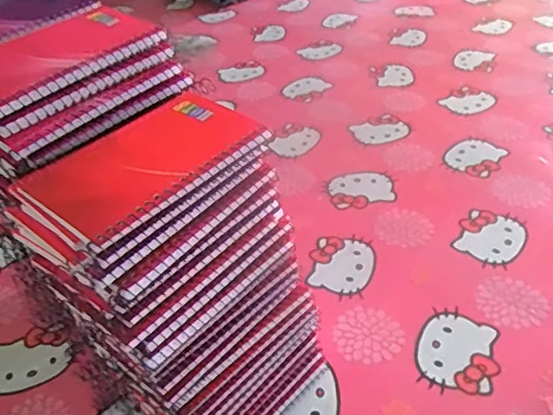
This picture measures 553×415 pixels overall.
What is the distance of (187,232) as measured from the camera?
0.350m

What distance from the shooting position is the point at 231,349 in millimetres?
414

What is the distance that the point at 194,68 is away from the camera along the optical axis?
1.024 meters

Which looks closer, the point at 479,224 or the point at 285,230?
the point at 285,230

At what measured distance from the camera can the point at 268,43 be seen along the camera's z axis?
43.80 inches

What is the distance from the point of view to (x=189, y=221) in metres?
0.355

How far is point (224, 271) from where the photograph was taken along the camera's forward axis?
0.383 meters

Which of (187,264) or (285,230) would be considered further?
(285,230)

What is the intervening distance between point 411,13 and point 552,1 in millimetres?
287

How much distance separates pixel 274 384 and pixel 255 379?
2.7 cm

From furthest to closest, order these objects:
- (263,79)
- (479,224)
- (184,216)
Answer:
(263,79) → (479,224) → (184,216)

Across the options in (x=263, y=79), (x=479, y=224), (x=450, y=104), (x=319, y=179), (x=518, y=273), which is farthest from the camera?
(x=263, y=79)

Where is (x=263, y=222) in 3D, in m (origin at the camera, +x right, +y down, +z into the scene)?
(-0.009, 0.010, 0.400)

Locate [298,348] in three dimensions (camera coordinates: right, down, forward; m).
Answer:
(0.019, 0.117, 0.475)

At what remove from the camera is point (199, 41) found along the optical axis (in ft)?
3.749

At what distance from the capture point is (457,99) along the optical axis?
2.777ft

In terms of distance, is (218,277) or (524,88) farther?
(524,88)

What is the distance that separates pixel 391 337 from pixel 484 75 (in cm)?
55.6

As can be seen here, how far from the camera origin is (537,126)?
0.766 m

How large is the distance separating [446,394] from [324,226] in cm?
24.2

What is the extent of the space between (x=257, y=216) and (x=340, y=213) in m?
0.296

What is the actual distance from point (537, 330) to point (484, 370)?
0.232 feet

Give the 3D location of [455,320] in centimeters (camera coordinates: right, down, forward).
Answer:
(17.1, 10.7, 53.3)
